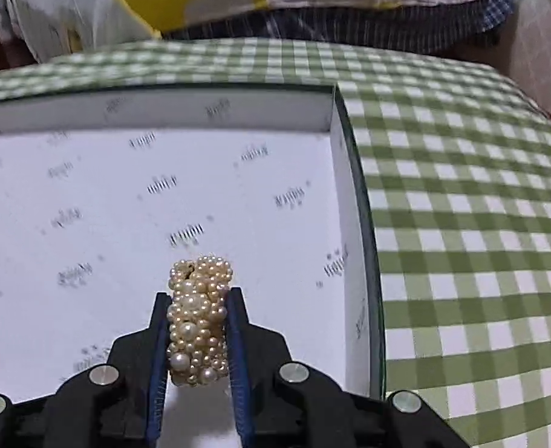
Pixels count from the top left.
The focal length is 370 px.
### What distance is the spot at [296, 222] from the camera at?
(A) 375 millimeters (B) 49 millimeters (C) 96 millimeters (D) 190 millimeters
D

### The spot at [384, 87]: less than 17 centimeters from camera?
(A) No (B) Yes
A

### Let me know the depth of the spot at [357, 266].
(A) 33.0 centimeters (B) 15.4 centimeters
B

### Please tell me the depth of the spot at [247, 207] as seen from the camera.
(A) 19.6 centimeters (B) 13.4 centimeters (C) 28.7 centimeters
A

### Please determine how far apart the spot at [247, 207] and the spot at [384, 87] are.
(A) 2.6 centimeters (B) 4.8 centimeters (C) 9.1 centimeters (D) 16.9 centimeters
D

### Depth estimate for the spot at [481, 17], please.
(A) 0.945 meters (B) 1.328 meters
A

